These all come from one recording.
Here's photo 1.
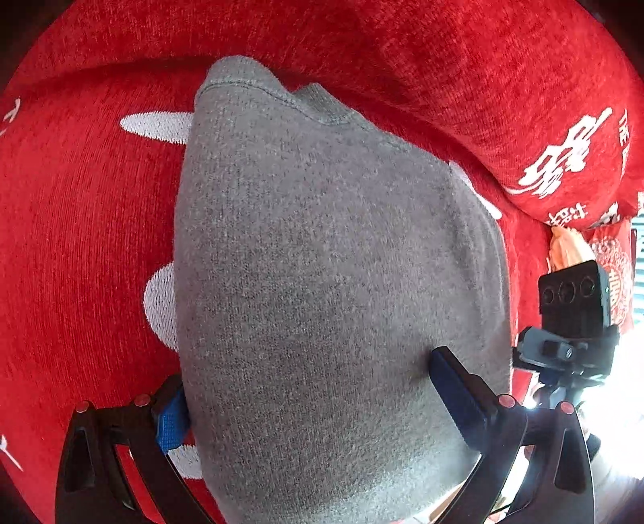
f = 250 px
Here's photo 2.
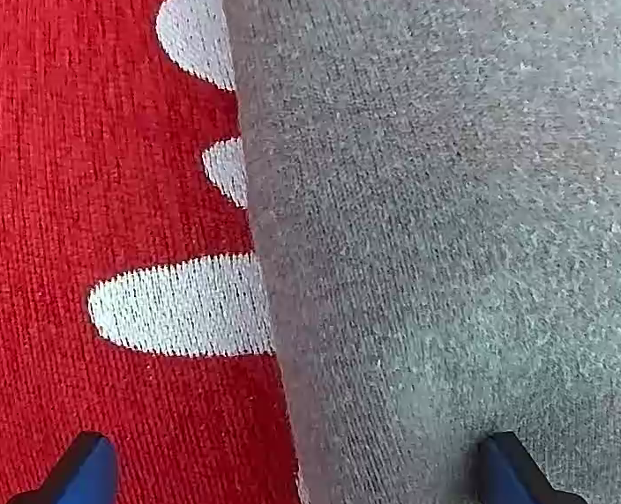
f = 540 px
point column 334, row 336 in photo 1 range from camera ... 0.09 meters.
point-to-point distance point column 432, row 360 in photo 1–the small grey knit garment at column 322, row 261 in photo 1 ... 0.07 meters.
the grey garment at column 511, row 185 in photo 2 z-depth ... 0.12 meters.
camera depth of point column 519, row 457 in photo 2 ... 0.09 meters.
